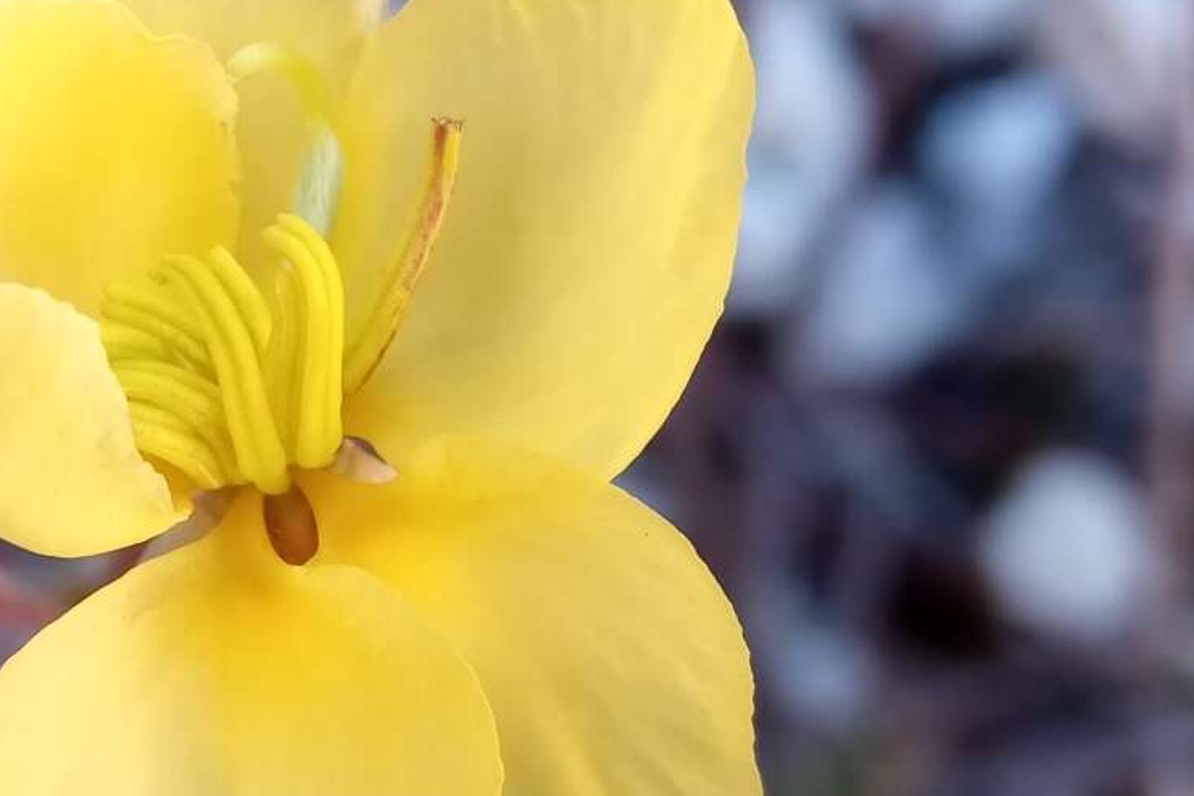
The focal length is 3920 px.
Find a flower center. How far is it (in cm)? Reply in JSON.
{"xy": [260, 348], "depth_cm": 10.8}
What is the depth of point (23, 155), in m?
0.11
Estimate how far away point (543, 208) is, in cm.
10.9
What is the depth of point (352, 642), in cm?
10.6
